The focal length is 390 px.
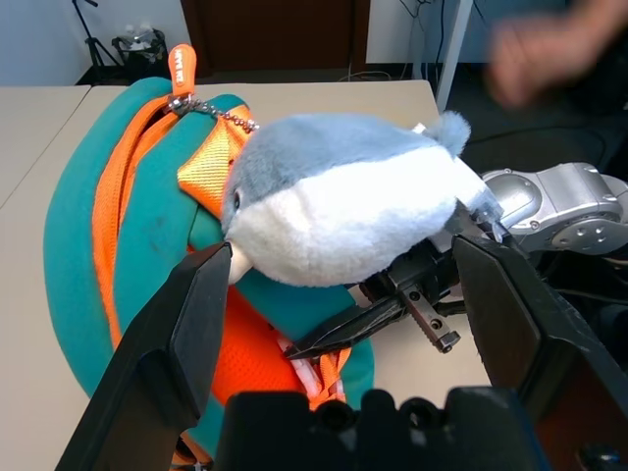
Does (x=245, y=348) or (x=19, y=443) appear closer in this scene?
(x=245, y=348)

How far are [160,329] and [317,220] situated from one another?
0.058 metres

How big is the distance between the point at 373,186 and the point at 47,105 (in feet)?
2.421

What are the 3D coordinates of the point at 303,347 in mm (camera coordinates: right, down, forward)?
(-7, 64, 226)

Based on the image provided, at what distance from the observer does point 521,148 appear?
1.776 meters

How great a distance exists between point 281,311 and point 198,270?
0.111 meters

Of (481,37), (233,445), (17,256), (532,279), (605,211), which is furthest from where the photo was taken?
(481,37)

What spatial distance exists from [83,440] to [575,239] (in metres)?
0.297

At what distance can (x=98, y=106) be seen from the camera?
65.0 centimetres

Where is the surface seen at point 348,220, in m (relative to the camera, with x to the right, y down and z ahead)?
(0.010, -0.005, 0.121)

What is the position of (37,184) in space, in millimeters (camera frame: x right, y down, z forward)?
(-370, -70, 513)

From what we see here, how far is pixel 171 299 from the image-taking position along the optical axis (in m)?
0.087

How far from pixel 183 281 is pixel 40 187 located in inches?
21.11

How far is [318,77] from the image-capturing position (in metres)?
2.197

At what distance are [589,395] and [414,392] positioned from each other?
0.970 ft

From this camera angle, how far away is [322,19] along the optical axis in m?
2.025

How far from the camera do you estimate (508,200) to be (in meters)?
0.259

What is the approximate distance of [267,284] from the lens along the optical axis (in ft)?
0.617

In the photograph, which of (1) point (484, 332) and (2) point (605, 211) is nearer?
(1) point (484, 332)

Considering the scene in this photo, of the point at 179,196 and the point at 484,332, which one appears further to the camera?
the point at 179,196

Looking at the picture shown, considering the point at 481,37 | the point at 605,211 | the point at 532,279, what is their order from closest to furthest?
1. the point at 532,279
2. the point at 605,211
3. the point at 481,37

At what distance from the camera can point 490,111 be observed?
77.47 inches

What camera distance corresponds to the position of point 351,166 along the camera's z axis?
0.124 meters
